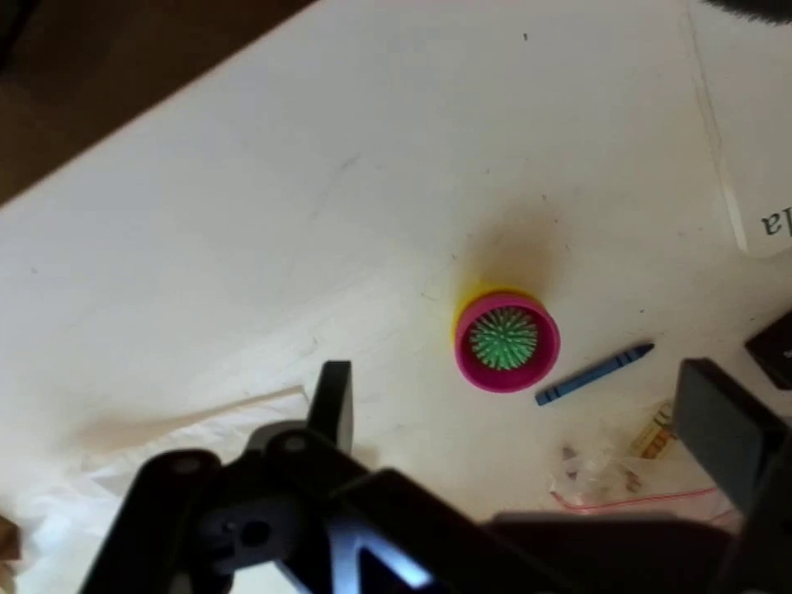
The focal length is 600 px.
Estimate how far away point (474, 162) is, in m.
0.350
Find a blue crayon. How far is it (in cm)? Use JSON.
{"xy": [618, 361], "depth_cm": 40.4}
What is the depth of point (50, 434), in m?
0.414
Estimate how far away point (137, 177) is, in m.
0.344
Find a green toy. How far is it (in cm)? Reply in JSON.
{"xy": [504, 332], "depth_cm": 34.2}
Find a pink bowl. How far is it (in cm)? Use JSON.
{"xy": [497, 380], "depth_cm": 35.1}
